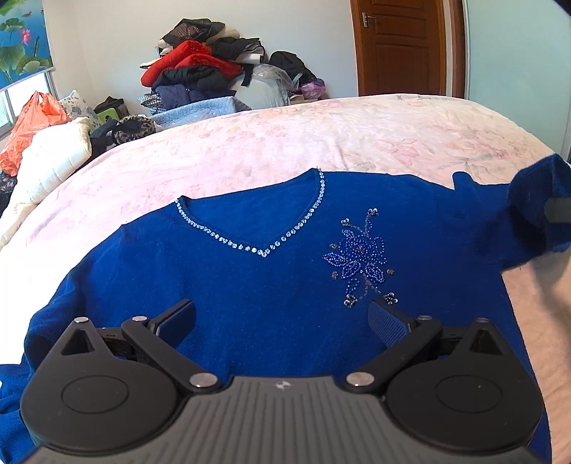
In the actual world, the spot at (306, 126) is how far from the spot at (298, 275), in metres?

0.387

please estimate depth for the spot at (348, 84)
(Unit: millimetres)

2019

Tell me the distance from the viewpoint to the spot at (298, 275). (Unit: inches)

8.8

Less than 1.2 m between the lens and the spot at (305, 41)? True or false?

false

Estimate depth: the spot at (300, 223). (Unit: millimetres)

276

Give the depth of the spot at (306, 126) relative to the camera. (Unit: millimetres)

510

